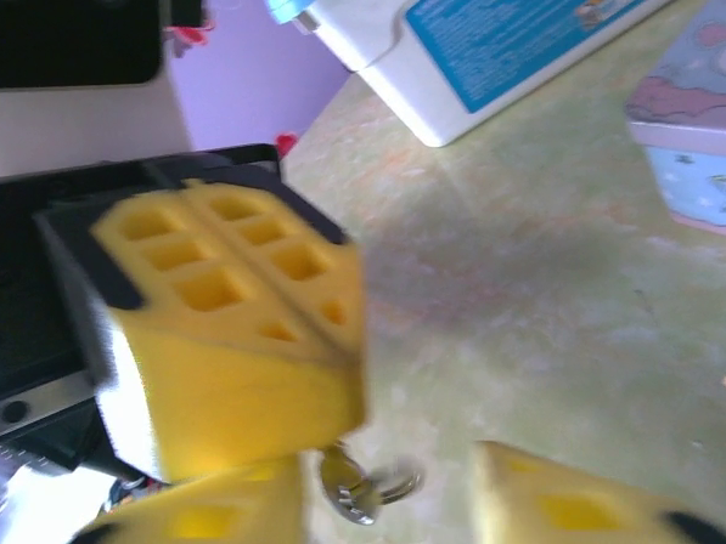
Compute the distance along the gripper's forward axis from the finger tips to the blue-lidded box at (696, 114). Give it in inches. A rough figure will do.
5 in in the pointing direction.
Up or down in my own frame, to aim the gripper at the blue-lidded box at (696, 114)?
It's up.
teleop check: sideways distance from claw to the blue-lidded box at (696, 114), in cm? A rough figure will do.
About 12 cm right, I think.
